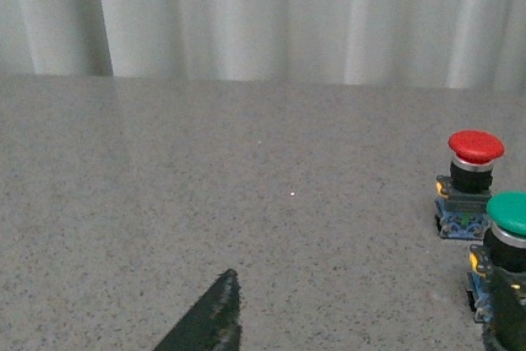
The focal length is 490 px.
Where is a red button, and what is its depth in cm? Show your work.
Location: (476, 147)
Edges: (450, 147), (504, 147)
Span in the image = 504 - 450 = 54 px
True span ≈ 3.6 cm
Distance from the camera = focal length * true span / span in the image = 490 * 3.6 / 54 = 32.7 cm
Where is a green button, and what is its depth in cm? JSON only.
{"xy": [520, 212], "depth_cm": 26.1}
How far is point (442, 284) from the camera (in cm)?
32.6
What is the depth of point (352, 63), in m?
0.659
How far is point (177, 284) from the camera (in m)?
0.320
